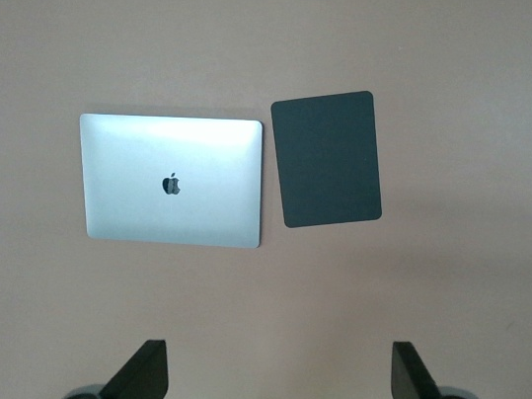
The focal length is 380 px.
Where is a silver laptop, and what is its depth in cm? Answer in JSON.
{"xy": [174, 180], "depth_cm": 63.9}
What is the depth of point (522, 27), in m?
0.575
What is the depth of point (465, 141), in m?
0.610
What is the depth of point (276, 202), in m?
0.643
